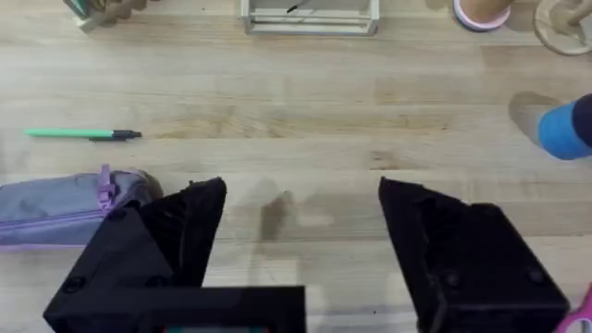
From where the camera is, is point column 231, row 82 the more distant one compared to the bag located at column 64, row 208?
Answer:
yes
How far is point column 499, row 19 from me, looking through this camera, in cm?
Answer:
48.2 cm
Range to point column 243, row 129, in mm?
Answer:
454 mm
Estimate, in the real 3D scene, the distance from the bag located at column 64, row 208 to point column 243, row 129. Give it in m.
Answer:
0.217 m
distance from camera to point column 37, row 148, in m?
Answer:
0.437 m
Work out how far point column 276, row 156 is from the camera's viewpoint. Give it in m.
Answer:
0.448 m
